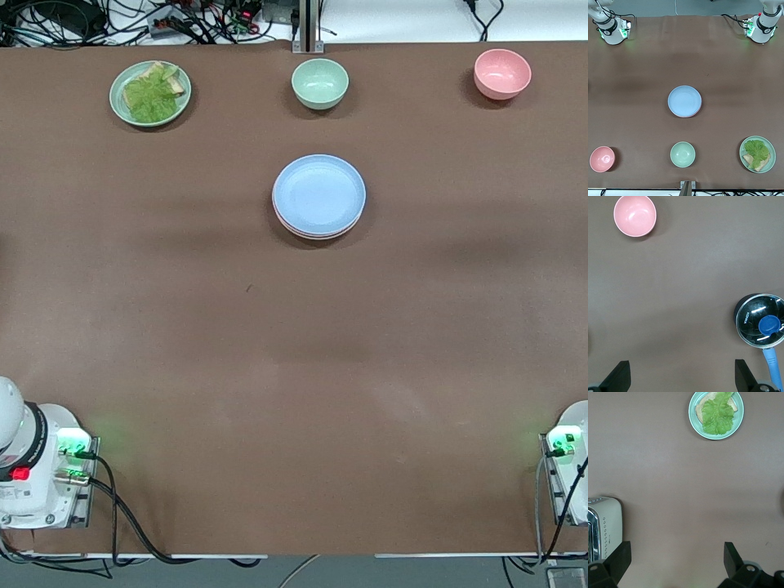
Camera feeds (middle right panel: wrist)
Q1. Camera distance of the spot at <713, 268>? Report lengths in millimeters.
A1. Maybe 608 mm.

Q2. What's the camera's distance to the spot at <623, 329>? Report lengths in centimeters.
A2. I'd estimate 65.9 cm.

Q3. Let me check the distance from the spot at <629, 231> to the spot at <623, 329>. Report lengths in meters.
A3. It's about 0.345 m.

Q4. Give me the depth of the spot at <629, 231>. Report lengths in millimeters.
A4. Estimated at 588 mm.

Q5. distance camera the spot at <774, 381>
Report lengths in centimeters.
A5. Depth: 54.6 cm.

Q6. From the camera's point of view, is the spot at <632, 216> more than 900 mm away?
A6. no

